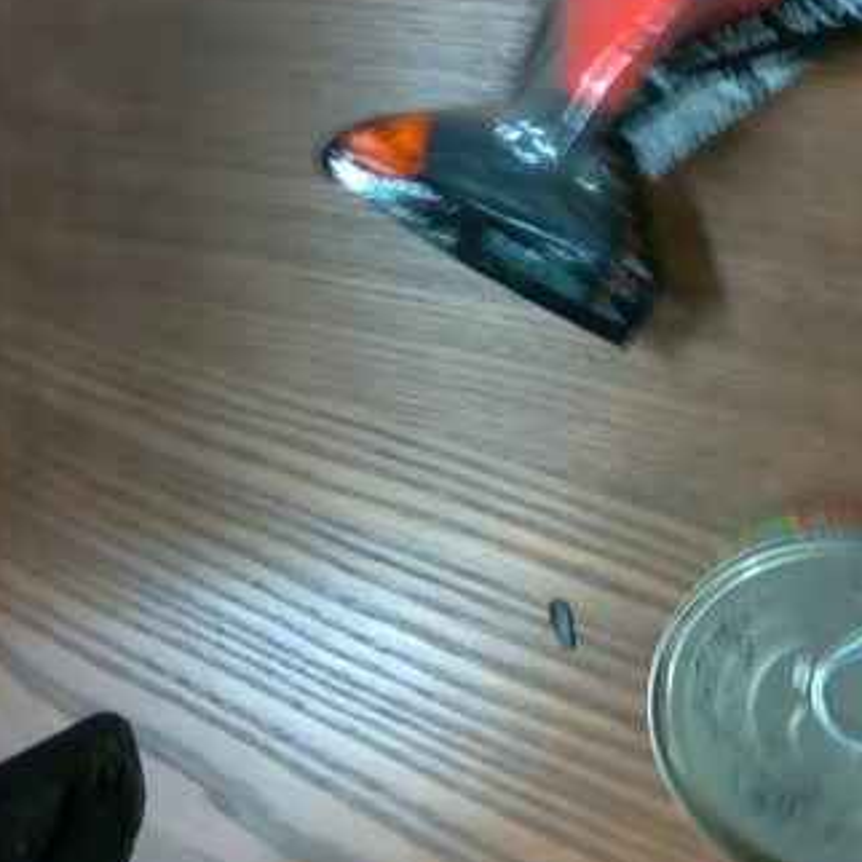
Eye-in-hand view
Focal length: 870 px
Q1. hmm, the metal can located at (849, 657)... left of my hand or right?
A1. Right.

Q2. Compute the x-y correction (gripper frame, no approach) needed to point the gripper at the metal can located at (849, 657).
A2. Right 0.055 m and down 0.036 m.

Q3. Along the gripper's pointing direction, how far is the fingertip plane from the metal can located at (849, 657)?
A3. 0.062 m.

